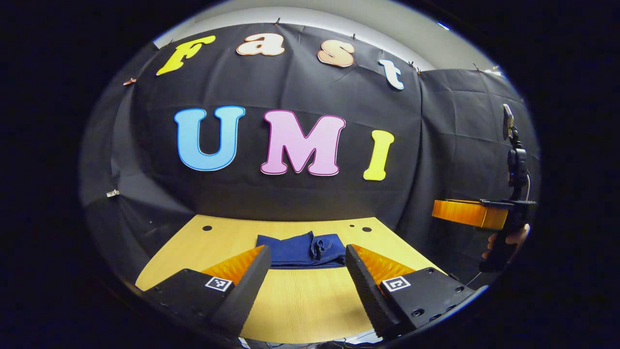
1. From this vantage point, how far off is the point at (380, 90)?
around 65.9 cm
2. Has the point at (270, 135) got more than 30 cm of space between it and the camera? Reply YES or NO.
YES
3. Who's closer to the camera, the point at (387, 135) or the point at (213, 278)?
the point at (213, 278)
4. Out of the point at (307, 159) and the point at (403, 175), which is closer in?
the point at (307, 159)
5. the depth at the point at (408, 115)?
around 73.6 cm
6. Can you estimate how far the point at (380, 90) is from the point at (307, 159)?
around 60.6 cm
